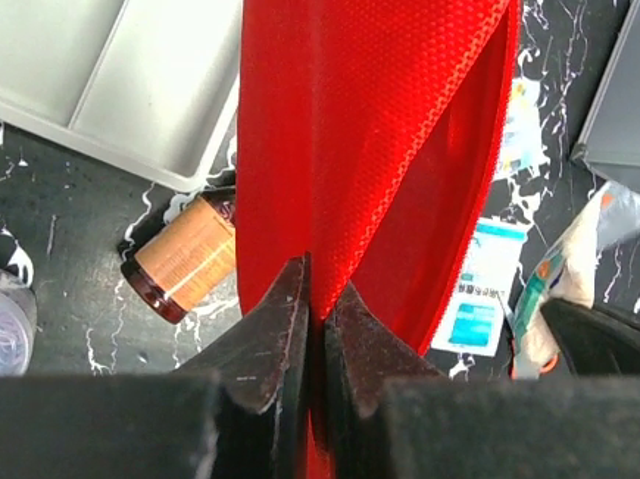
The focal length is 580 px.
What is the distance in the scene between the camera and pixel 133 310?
1.124 ft

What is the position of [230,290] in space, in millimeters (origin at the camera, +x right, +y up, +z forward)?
(-55, -31, 361)

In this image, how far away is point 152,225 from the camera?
0.336m

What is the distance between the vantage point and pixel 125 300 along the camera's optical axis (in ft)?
1.115

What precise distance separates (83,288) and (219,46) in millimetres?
159

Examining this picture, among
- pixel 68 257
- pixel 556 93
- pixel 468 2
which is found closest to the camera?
pixel 468 2

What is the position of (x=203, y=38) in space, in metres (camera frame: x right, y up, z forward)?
(-0.067, 0.115, 0.324)

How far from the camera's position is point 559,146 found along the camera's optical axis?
17.13 inches

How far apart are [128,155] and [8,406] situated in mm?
278

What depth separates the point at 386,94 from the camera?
3.57 inches

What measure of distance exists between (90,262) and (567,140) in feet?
1.147

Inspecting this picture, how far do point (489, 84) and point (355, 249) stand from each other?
0.055 metres

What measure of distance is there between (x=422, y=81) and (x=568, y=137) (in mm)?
396

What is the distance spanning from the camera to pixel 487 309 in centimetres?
43.4

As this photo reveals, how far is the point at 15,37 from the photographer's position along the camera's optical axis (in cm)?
29.0

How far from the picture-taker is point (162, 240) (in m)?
0.309

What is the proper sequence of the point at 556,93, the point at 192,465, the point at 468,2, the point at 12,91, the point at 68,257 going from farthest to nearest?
the point at 556,93 → the point at 68,257 → the point at 12,91 → the point at 468,2 → the point at 192,465

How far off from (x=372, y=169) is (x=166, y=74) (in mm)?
259

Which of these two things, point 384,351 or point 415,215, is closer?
point 384,351

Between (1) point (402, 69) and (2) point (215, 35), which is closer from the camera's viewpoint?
(1) point (402, 69)

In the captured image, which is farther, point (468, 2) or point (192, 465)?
point (468, 2)

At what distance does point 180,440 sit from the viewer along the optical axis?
0.033 meters

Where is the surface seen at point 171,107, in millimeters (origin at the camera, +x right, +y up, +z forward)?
(-85, 75, 325)
